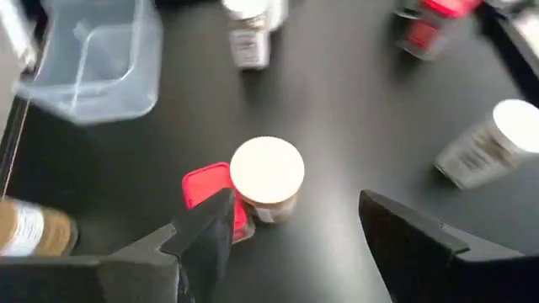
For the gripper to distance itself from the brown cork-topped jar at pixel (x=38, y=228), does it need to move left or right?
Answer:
right
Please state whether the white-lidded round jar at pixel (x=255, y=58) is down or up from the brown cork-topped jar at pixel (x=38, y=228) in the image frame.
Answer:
up
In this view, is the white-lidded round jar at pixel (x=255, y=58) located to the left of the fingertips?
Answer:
Yep.
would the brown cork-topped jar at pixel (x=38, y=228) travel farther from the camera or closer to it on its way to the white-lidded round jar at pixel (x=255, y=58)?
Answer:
farther
